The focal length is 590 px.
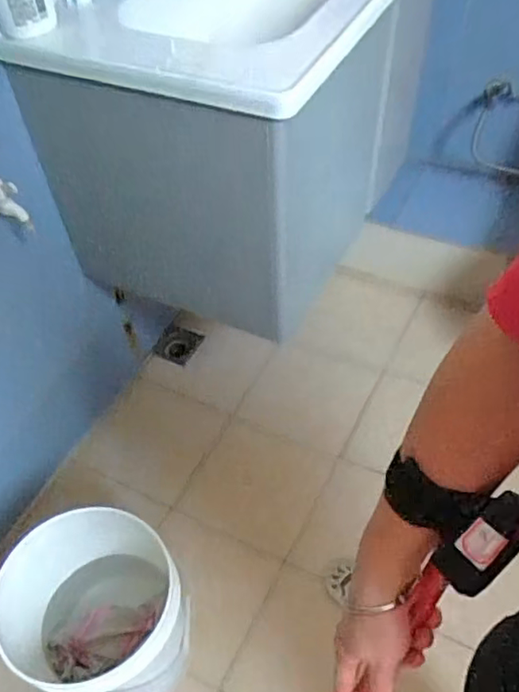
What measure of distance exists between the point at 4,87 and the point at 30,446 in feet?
2.321

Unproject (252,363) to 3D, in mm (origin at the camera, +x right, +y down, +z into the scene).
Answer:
(-20, 63, 1667)

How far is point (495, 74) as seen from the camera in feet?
5.430

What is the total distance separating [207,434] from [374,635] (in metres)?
1.164

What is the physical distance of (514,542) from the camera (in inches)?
13.95

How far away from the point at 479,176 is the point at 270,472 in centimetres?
95.9

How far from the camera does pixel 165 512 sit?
138.0 centimetres

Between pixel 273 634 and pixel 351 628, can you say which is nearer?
pixel 351 628

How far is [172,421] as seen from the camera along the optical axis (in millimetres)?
1528

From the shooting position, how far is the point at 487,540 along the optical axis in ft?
1.159

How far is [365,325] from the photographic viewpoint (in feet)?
5.687

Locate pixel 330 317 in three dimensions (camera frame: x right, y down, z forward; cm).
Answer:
(19.9, -6.4, 170.8)

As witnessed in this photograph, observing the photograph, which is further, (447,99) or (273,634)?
(447,99)

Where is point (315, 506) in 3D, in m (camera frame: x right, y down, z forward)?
(0.129, 0.379, 1.328)

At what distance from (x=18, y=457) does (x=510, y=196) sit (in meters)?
1.416

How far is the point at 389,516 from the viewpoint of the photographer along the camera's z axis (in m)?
0.412

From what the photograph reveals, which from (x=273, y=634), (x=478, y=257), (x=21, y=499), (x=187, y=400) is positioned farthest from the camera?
(x=478, y=257)

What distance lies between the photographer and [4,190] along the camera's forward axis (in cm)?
98.0

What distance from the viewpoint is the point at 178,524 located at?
1301mm

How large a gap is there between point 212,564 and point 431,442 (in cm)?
99.9

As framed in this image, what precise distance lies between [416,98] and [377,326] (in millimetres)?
575

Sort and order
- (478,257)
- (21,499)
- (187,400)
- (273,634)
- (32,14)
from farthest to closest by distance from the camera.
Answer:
(478,257)
(187,400)
(21,499)
(273,634)
(32,14)

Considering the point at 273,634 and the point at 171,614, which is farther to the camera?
the point at 273,634
